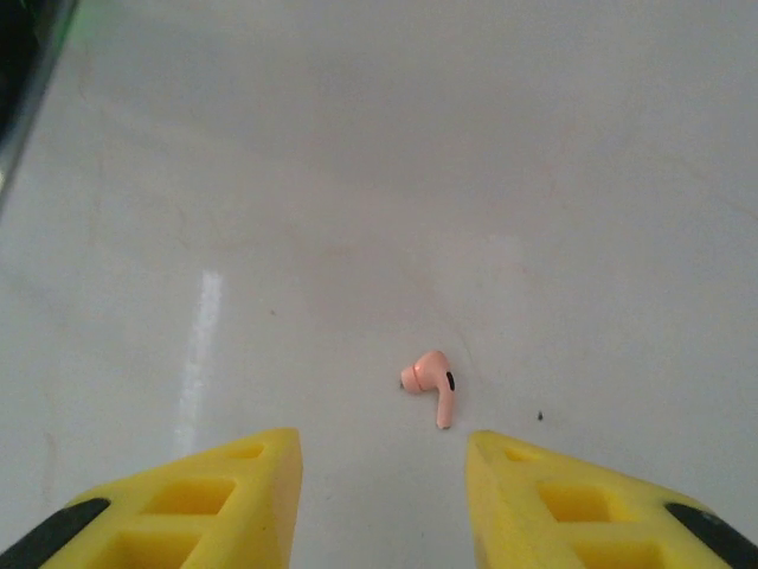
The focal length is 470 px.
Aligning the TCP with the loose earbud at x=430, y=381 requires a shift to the right.
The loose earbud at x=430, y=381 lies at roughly 20.3 cm from the camera.
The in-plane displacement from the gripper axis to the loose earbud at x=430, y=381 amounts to 2.1 cm to the right and 5.7 cm down.
